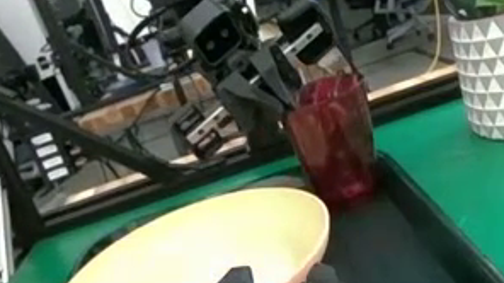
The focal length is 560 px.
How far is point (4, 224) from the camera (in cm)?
78.2
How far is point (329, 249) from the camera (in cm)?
50.1
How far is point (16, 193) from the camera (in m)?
0.829
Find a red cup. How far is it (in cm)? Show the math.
Pixel: (329, 123)
Edges: (295, 148), (372, 135)
Size in pixels = √((372 − 295)² + (148 − 135)²) = 78 px
True size ≈ 7.9 cm
Depth = focal length × true size ÷ size in pixels = 560 × 7.9 ÷ 78 = 56.7 cm
